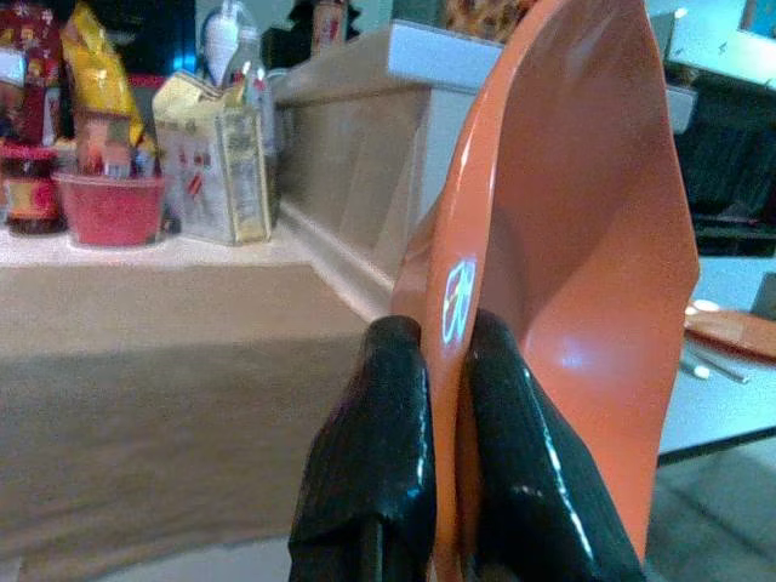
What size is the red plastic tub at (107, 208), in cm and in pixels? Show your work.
True size ≈ 8.3 cm
Endpoints: (105, 245), (109, 178)
Apparent size = √((109 - 105)² + (245 - 178)²) = 67 px
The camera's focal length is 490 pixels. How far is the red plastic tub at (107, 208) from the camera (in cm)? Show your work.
Depth = focal length × true size / apparent size = 490 × 8.3 / 67 = 60.7 cm
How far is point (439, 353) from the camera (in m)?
0.074
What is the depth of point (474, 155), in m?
0.084
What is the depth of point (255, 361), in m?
0.404
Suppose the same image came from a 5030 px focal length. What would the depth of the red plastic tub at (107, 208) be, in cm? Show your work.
Depth = focal length × true size / apparent size = 5030 × 8.3 / 67 = 623.1 cm
